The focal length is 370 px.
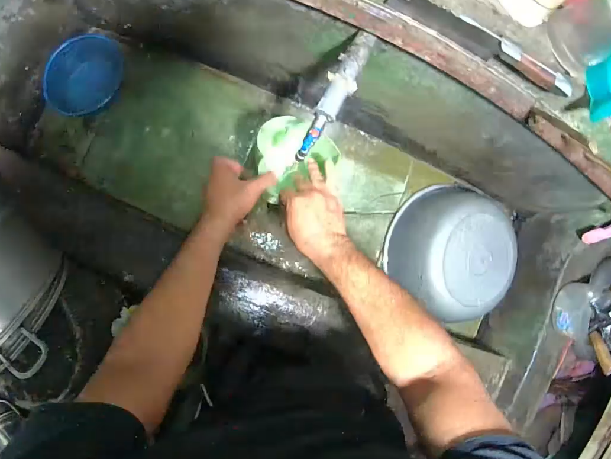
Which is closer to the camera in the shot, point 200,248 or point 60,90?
point 200,248

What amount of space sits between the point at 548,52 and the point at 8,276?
0.809 m

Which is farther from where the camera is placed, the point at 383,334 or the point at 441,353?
the point at 383,334

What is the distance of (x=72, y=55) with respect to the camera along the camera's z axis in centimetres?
66.9

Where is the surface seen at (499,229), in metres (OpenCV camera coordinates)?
(0.461, 0.012, 0.781)

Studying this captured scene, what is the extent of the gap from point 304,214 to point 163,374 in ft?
0.937

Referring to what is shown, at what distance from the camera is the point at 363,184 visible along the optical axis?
0.910m

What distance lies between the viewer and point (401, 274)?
0.860 meters

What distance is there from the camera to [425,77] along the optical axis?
55.4cm

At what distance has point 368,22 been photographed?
0.439 m

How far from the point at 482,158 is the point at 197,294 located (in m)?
0.676

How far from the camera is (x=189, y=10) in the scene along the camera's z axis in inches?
23.13

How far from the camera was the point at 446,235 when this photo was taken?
78.3cm

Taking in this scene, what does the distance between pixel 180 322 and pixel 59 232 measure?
13.06 inches

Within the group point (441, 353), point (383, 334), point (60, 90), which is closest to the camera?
point (441, 353)

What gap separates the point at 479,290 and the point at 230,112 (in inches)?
29.04

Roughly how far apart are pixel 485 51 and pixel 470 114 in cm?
19.5

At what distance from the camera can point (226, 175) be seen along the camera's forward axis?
549mm

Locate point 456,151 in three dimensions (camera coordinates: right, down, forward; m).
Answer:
(0.351, -0.168, 0.780)

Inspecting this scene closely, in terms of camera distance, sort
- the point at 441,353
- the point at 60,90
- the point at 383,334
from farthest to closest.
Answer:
the point at 60,90 > the point at 383,334 > the point at 441,353

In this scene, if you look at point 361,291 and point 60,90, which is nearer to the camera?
point 361,291

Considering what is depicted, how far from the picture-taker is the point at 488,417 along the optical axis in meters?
0.277

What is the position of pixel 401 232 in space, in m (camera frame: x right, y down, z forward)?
(0.239, 0.011, 0.886)
